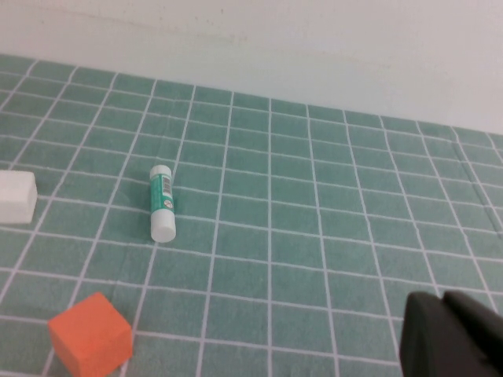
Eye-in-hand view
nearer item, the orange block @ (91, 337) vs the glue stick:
the orange block
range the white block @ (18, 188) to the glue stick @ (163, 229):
4.8 inches
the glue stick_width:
0.8 inches
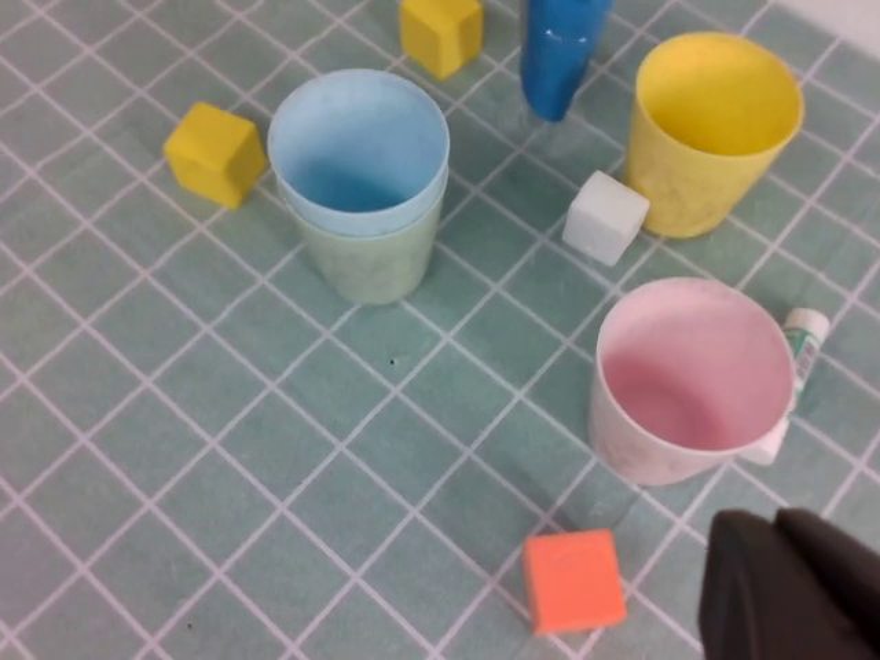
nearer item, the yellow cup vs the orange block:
the orange block
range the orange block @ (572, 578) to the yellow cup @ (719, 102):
10.3 inches
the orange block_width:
1.5 inches
